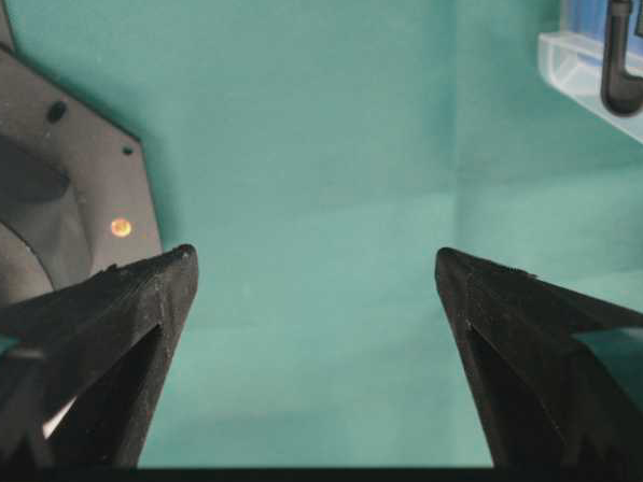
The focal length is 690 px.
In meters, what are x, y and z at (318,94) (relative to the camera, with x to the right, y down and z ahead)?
(-0.002, -0.084, 0.389)

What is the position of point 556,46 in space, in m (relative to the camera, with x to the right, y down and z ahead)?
(0.129, -0.107, 0.378)

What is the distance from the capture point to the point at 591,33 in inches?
14.42

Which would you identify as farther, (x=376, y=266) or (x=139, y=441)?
(x=376, y=266)

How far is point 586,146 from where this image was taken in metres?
0.433

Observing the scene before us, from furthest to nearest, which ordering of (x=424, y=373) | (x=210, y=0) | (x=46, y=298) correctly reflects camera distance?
(x=424, y=373) > (x=210, y=0) > (x=46, y=298)

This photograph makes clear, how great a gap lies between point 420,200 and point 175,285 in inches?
11.81

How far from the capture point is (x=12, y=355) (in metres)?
0.094

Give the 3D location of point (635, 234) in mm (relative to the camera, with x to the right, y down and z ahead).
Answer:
(214, -5, 469)

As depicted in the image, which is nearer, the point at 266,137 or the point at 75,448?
the point at 75,448

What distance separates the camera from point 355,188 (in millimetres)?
420

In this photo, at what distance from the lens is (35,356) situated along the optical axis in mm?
94

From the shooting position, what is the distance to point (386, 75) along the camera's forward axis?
1.281 feet

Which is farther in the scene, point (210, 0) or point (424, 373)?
point (424, 373)

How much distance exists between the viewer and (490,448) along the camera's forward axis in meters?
0.134

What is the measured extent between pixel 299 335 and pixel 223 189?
118 mm

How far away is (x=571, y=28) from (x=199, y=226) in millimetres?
244

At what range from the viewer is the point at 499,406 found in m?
0.131

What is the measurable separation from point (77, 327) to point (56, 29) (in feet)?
0.959

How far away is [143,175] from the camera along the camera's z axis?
376 mm

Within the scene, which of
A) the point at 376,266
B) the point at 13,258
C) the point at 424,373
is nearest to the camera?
the point at 13,258

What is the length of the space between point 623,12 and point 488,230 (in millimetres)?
184

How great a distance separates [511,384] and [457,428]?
413 millimetres
